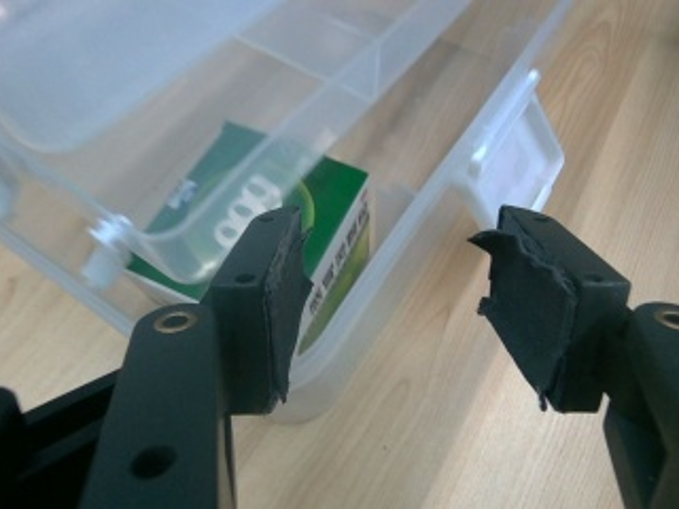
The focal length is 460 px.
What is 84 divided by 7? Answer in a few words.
It is 12.
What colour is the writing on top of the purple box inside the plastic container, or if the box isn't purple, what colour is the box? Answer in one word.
Green
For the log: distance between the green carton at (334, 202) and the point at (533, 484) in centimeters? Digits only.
16.3
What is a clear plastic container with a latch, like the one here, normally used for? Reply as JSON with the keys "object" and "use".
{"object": "clear plastic container", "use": "storing and organizing small items"}
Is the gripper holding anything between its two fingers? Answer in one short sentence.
No, there is nothing gripped between its fingers.
